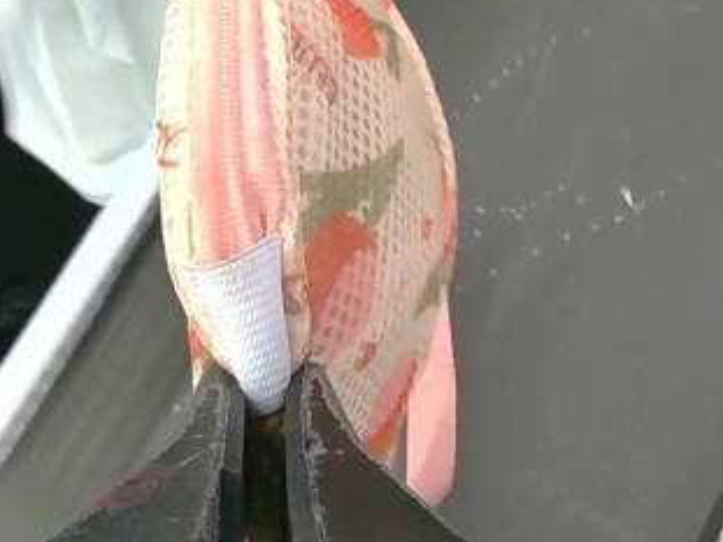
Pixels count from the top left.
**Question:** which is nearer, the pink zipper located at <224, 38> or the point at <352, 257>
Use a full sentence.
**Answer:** In the comparison between the pink zipper located at <224, 38> and the point at <352, 257>, the closer to the camera is the pink zipper located at <224, 38>.

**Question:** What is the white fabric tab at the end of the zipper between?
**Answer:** The white tab is between the two dark gripper jaws.

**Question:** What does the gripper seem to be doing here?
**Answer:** It seems to be gripping a patterned zippered pouch by one end, perhaps to pick it up or move it.

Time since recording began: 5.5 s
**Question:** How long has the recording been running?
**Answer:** 5.5 seconds

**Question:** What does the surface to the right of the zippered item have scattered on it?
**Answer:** Small white specks

